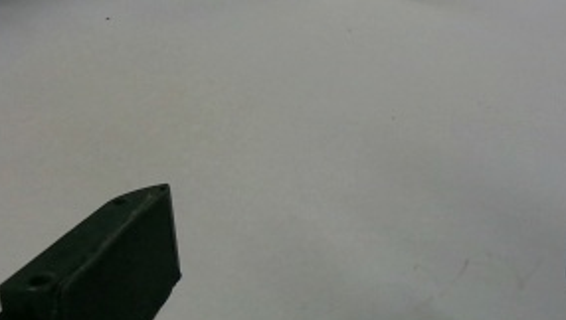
3D dist the surface at <456, 4> to the surface at <10, 38> (centimetres): 29
viewer distance to the surface at <10, 38> (centimetres): 31
the surface at <157, 58> to the surface at <177, 38> straight line (centimetres): 2
camera-to-surface at <177, 38> distance (centimetres): 28
distant one of the surface at <456, 4>, the surface at <325, 218>: surface at <456, 4>
distant one of the surface at <137, 159>, the surface at <157, 58>: surface at <157, 58>
spatial distance the surface at <137, 159> to the surface at <325, 218> (centimetres): 9
